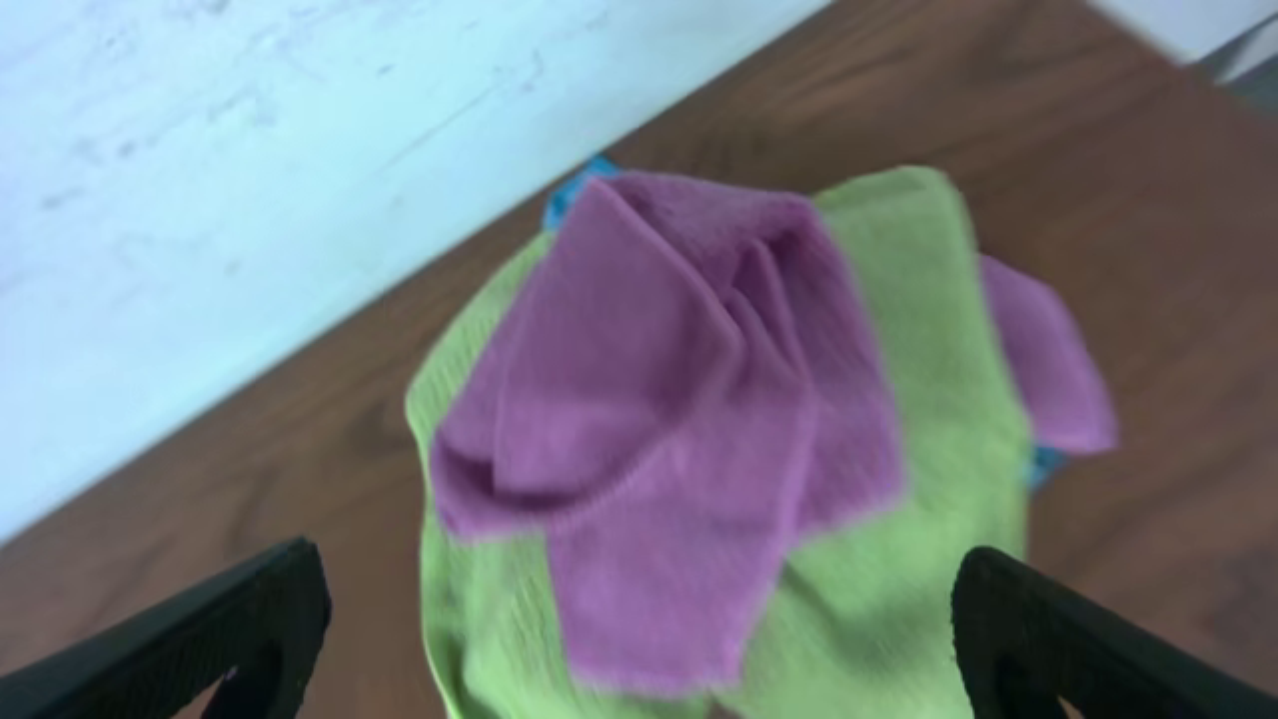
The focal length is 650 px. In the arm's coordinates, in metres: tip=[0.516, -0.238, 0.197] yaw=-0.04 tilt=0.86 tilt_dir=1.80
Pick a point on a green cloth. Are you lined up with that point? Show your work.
Green cloth: pixel (849, 658)
Where the gripper would land, going straight down: (760, 612)
Error right in the image ~ 0.029 m
Error up in the image ~ -0.015 m
Image right, in the arm's axes = (cos(yaw), sin(yaw)) = (cos(-0.04), sin(-0.04)) = (0.999, -0.040)
Image up, in the arm's axes = (-sin(yaw), cos(yaw)) = (0.040, 0.999)
Move = error right * image right + error up * image up = 0.029 * (0.999, -0.040) + (-0.015) * (0.040, 0.999) = (0.028, -0.016) m
New position = tip + move = (0.516, -0.238) + (0.028, -0.016) = (0.544, -0.254) m
Length of the move = sqrt(0.028**2 + (-0.016)**2) = 0.032 m
Lined up (within 0.02 m)? 0.032 >= 0.02, so no
